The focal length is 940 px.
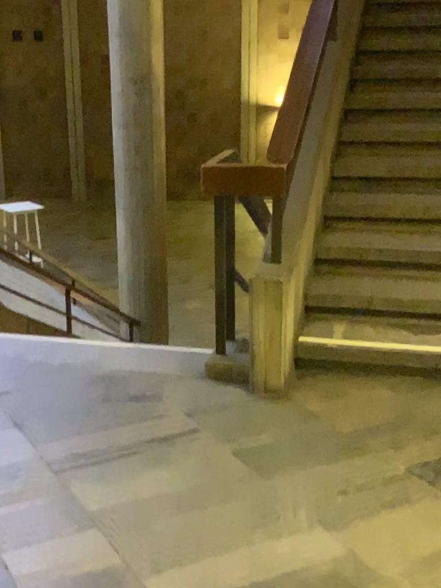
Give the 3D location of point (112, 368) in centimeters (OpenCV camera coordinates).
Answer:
(-47, 33, 411)

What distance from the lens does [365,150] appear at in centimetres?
495

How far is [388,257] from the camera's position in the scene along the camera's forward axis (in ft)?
14.9

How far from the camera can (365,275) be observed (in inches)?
176

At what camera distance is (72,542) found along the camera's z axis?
275cm

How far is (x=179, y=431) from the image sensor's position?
352 centimetres

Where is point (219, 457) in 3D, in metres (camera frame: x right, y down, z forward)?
(0.00, 0.58, 3.31)

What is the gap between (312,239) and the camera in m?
4.61

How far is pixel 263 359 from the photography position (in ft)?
12.4

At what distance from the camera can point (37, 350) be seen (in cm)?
434

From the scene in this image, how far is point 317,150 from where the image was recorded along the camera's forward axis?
408 cm

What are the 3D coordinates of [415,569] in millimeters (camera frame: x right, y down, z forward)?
(543, 768, 2629)
